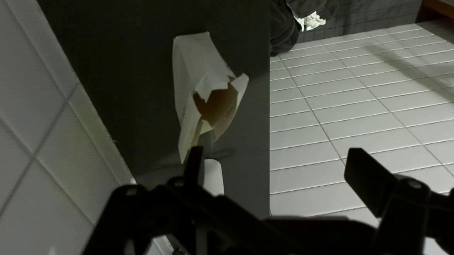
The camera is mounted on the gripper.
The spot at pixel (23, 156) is 11.2cm above the work surface.
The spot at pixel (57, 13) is 0.0cm above the work surface.
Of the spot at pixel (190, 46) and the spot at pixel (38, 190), the spot at pixel (38, 190) is higher.
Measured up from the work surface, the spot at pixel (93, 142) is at 3.4cm.
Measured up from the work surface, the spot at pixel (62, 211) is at 12.0cm.
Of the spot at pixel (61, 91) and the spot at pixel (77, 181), the spot at pixel (77, 181) is higher.
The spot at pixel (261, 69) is 0.0cm above the work surface.
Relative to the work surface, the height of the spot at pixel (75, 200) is 10.4cm.
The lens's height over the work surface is 25.3cm.
